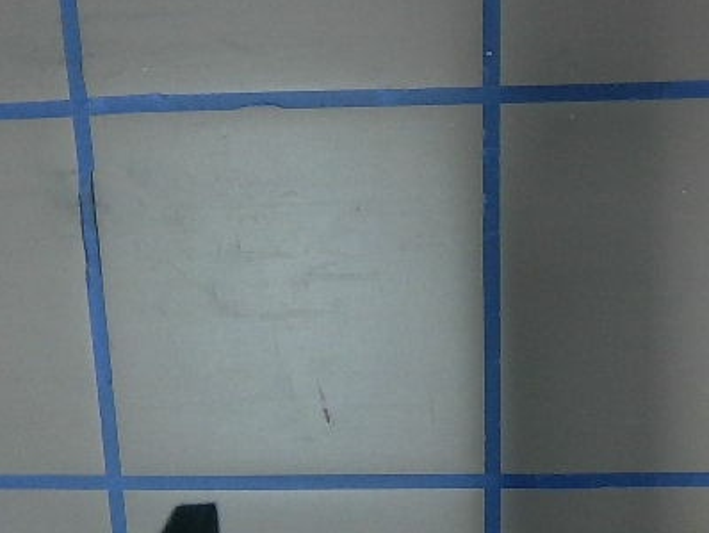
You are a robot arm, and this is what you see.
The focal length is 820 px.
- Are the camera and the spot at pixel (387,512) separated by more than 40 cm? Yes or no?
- Yes
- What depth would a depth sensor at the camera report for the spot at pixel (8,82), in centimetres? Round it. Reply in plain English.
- About 49 cm from the camera.
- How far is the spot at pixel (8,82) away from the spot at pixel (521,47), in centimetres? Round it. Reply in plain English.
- About 30 cm apart.
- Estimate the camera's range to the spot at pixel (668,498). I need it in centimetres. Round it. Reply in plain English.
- Roughly 51 cm.
